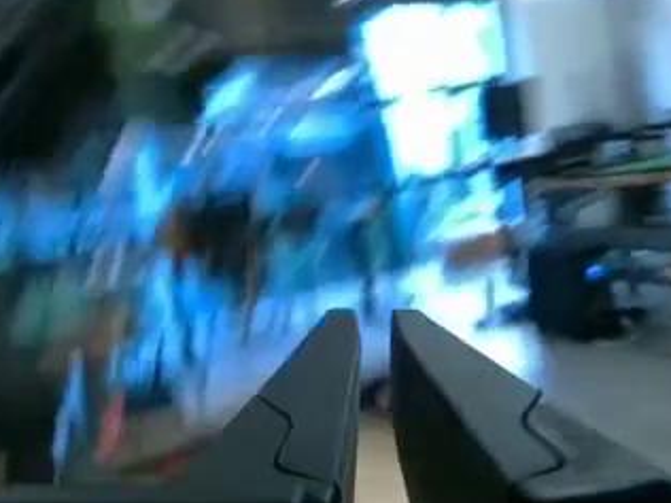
Operator: For this image, determine the depth of the point at (315, 117).
[A] 7.1 m
[B] 4.0 m
[C] 12.7 m
[D] 2.2 m
Robot: B
Operator: Quick one: depth of the point at (661, 58)?
[A] 4.2 m
[B] 7.5 m
Robot: A
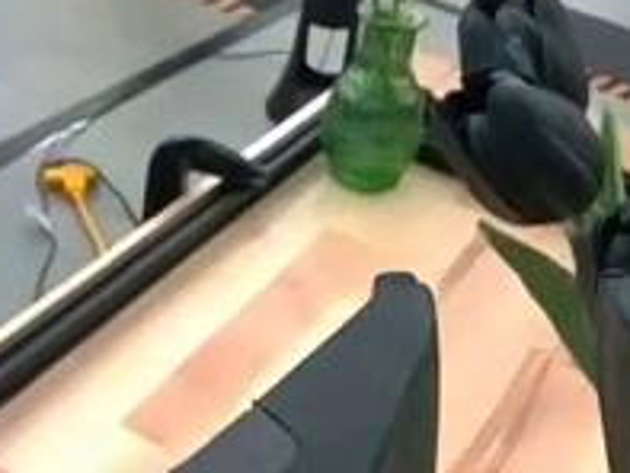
Operator: For this image, determine the depth of the point at (340, 218).
[A] 1.9 m
[B] 3.1 m
[C] 0.7 m
[D] 1.2 m
Robot: C
Operator: Quick one: depth of the point at (215, 39)?
[A] 1.3 m
[B] 0.6 m
[C] 2.8 m
Robot: C
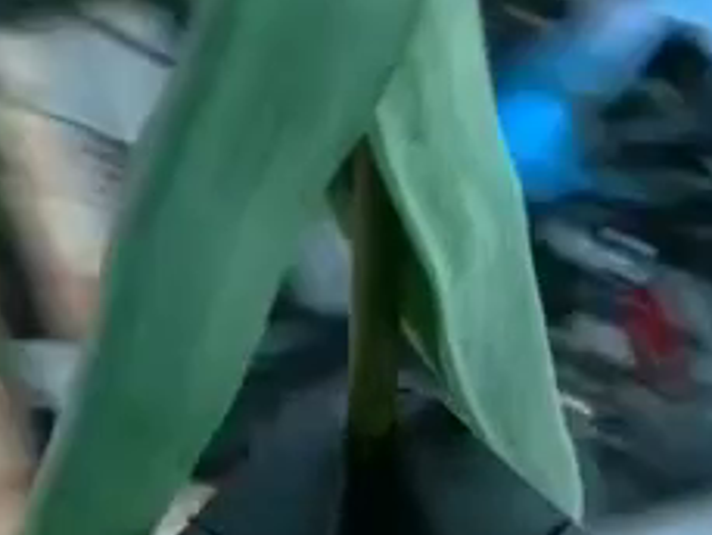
Operator: For this image, determine the depth of the point at (51, 185).
[A] 0.9 m
[B] 0.3 m
[C] 0.5 m
Robot: A
Operator: Quick one: depth of the point at (592, 94)?
[A] 4.5 m
[B] 1.0 m
[C] 2.1 m
[D] 0.5 m
Robot: D
